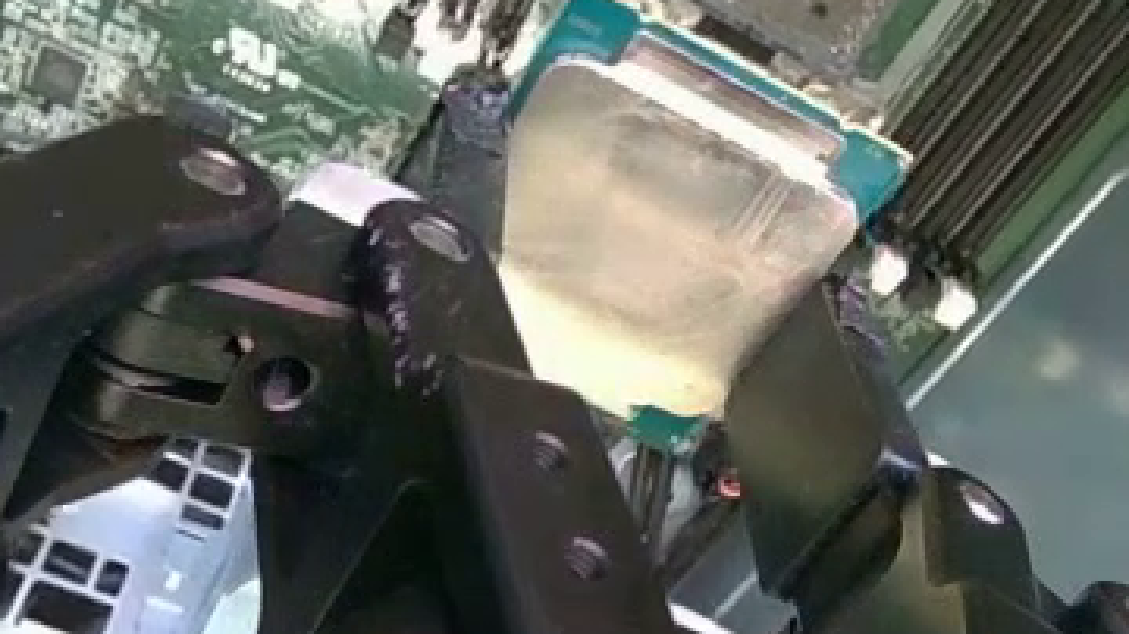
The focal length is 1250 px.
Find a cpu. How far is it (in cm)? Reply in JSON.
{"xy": [660, 221], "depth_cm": 14.5}
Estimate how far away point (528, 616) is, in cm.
7.1
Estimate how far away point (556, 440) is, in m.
0.088
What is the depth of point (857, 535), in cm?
12.3
